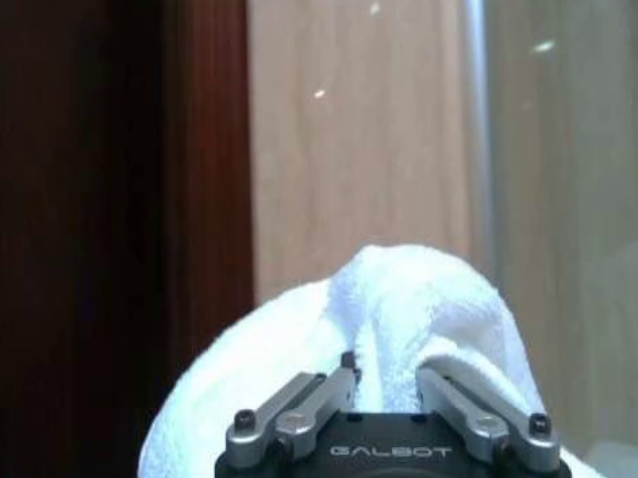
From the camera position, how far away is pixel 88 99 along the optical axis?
0.44 meters

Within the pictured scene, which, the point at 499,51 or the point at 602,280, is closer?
the point at 602,280

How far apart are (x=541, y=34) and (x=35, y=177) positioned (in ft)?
2.49

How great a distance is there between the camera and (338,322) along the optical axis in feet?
0.72

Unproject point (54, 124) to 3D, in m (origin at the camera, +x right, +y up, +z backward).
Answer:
(-0.244, 0.080, -0.425)

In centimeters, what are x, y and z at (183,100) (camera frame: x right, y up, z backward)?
(-13.0, 10.0, -43.4)

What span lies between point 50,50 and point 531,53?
719 millimetres

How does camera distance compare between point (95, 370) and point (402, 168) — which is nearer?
point (95, 370)

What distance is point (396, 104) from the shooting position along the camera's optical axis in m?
0.64

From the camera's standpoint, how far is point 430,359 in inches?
7.18

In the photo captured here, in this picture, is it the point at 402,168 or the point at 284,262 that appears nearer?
the point at 284,262

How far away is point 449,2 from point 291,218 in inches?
19.36

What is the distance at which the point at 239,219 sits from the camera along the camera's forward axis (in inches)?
16.73

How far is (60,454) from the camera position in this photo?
420mm

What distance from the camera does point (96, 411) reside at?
0.44 meters

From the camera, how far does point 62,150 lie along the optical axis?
0.43 meters

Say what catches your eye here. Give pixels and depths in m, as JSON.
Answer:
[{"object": "towel", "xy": [388, 322], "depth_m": 0.195}]

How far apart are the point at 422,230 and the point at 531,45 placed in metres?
0.34
